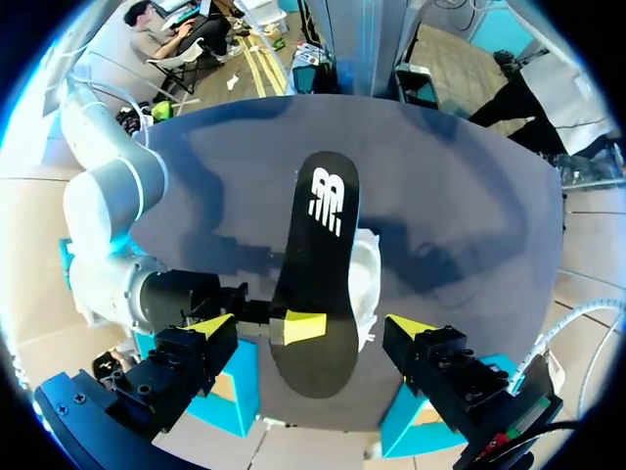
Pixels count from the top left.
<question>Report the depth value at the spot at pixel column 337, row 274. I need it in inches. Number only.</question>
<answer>6.9</answer>
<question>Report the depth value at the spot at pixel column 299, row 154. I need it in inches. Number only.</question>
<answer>17.1</answer>
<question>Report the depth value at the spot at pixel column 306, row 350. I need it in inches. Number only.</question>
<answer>7.1</answer>
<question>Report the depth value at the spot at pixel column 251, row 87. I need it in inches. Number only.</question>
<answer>47.7</answer>
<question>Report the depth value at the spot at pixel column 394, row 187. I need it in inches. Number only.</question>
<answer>16.0</answer>
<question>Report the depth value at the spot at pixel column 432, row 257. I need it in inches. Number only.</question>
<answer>15.8</answer>
